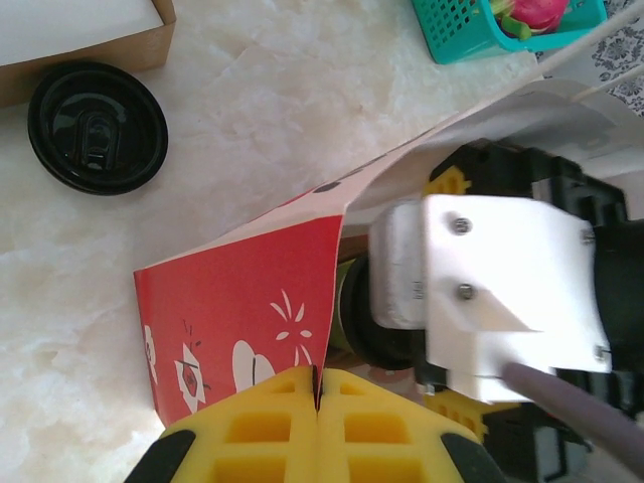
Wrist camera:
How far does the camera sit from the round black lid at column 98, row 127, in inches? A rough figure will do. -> 11 in
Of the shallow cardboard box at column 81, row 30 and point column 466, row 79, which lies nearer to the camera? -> the shallow cardboard box at column 81, row 30
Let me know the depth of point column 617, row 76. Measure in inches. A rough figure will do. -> 24 in
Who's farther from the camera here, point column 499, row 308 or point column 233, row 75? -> point column 233, row 75
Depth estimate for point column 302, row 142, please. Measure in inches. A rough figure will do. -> 16 in
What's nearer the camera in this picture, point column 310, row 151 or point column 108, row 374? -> point column 108, row 374
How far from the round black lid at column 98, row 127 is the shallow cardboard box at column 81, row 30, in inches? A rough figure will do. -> 3 in
